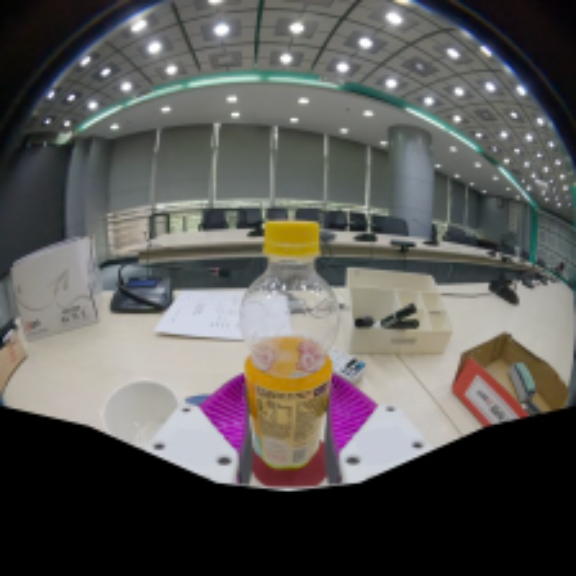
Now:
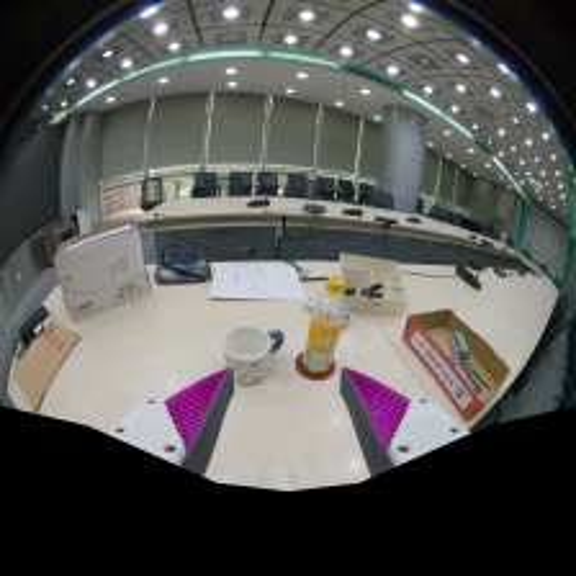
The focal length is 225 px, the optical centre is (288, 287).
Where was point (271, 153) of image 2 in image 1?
[279, 186]
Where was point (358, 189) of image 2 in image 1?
[371, 220]
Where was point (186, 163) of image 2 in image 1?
[194, 198]
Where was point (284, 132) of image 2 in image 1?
[291, 165]
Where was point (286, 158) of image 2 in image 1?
[296, 192]
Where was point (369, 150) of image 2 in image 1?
[378, 179]
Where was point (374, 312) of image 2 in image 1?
[402, 352]
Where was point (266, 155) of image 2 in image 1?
[274, 190]
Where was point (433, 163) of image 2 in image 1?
[442, 186]
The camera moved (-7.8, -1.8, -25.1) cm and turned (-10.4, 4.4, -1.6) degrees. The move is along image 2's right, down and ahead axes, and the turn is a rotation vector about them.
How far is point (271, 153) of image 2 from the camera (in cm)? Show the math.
In image 1: (279, 186)
Lens distortion: too large to triangulate
Depth by eye ~ 468.5 cm
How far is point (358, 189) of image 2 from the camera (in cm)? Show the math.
In image 1: (371, 220)
Lens distortion: too large to triangulate
Depth by eye ~ 588.6 cm
